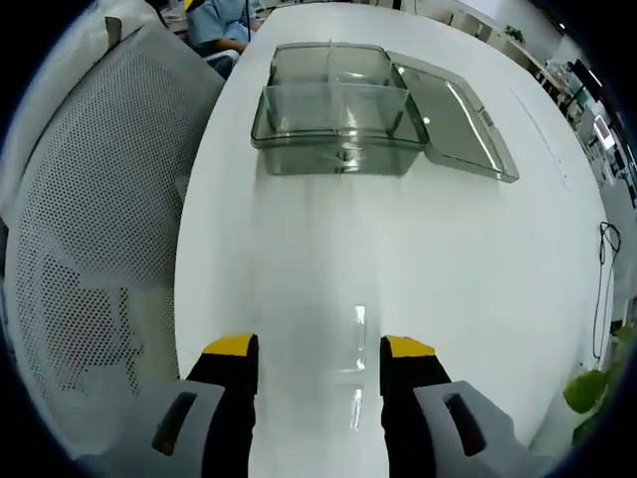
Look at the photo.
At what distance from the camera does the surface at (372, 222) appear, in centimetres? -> Roughly 15 centimetres.
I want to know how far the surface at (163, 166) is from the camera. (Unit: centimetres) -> I'd estimate 16 centimetres.
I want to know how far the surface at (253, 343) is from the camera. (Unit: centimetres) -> Somewhere near 9 centimetres.
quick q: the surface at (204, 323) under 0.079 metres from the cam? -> no
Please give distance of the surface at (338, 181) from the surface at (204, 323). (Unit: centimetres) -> Around 15 centimetres.
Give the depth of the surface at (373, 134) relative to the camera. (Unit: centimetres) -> The camera is 16 centimetres from the surface at (373, 134).
